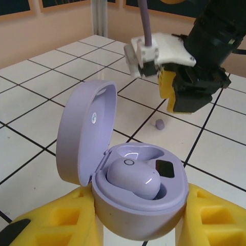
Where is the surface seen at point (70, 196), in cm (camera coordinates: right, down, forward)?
(-2.0, 2.8, 7.9)

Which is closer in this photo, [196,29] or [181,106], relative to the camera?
[196,29]

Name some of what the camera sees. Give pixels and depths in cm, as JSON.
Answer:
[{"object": "lavender charging case", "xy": [140, 210], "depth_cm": 6.7}]

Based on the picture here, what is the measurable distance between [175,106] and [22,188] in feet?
0.765

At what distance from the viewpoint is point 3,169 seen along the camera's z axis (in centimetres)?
29.5

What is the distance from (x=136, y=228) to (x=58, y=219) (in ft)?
0.089

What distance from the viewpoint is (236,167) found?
0.310 m

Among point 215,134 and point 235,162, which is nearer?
point 235,162

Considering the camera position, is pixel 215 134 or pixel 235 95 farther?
pixel 235 95

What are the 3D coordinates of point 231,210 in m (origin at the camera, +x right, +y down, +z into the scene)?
(0.036, 0.029, 0.065)

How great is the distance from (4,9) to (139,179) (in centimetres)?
59.0

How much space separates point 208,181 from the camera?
0.946 feet

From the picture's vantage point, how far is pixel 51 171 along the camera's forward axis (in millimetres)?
296

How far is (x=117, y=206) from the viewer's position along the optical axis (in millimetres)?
68

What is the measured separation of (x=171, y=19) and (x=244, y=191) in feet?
1.861

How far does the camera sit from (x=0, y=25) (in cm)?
50.2

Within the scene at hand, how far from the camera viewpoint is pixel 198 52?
23.9 cm

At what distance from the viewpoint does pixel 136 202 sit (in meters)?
0.068
